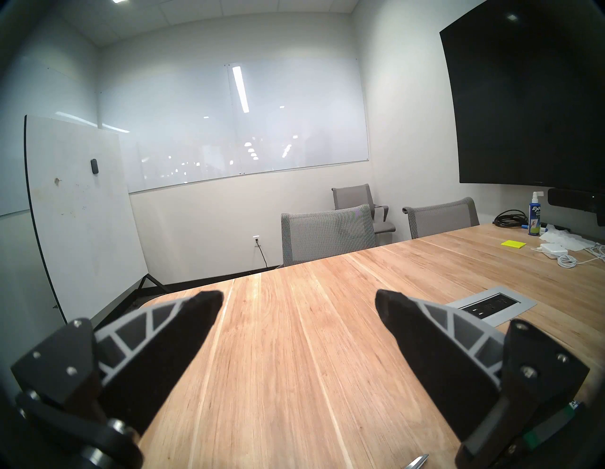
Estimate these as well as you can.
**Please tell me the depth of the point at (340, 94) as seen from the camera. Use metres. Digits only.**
2.46

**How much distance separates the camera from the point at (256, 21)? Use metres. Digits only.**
2.16

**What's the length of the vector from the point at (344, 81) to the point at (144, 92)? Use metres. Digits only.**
2.21

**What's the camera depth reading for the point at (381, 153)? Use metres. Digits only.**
2.37

